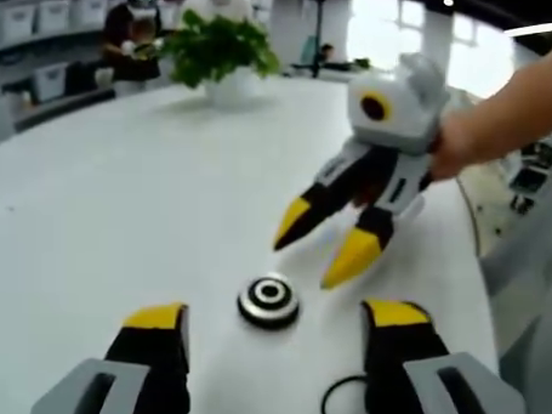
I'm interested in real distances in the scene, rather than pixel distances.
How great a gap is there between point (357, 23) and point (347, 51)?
588 millimetres

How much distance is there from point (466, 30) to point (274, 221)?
5.228 m

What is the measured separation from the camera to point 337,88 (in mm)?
1276

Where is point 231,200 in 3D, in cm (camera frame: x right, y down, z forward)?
(-5.3, -0.7, 30.2)

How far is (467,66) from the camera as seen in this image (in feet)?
10.238

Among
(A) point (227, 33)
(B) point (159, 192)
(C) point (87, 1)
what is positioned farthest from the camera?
(C) point (87, 1)

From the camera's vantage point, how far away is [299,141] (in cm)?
49.2

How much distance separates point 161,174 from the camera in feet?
1.131

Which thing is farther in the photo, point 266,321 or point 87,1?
point 87,1

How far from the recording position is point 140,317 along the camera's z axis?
0.287 feet

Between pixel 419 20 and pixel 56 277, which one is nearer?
pixel 56 277

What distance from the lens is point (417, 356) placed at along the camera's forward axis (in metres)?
0.063

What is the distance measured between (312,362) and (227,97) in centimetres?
70.1

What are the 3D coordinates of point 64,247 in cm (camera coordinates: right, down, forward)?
(-21.9, 4.7, 20.2)

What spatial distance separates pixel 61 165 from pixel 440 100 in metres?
0.558

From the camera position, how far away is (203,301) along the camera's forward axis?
0.602 ft

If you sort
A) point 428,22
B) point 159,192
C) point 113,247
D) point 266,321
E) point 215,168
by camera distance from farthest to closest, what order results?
point 428,22 → point 215,168 → point 159,192 → point 113,247 → point 266,321

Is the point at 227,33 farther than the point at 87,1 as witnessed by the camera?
No

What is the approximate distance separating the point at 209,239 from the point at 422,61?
0.244m

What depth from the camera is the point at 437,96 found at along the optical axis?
16.2cm

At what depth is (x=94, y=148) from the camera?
417 millimetres

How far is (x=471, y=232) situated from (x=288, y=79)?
4.644ft

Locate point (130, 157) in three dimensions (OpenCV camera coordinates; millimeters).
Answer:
(-250, -82, 389)
